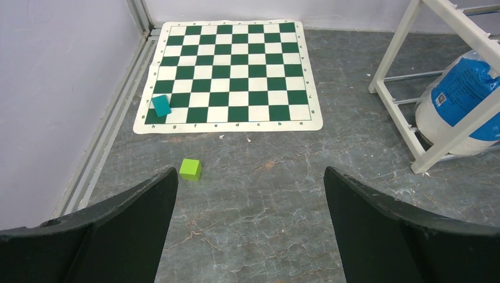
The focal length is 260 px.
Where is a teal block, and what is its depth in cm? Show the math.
Position in the image: (160, 101)
Opposite edges: (158, 96), (164, 115)
Span in the image = sqrt((164 - 158)^2 + (115 - 96)^2) = 20 px
Real span: about 3.6 cm
Depth = focal length * real span / span in the image = 260 * 3.6 / 20 = 46.8 cm
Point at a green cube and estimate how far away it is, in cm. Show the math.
Position in the image: (190, 172)
Opposite edges: (180, 168), (201, 171)
Span in the image = sqrt((201 - 180)^2 + (171 - 168)^2) = 21 px
Real span: about 3.0 cm
Depth = focal length * real span / span in the image = 260 * 3.0 / 21 = 37.1 cm
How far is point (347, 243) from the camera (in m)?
0.11
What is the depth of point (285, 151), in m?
0.42
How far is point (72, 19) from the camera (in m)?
0.43
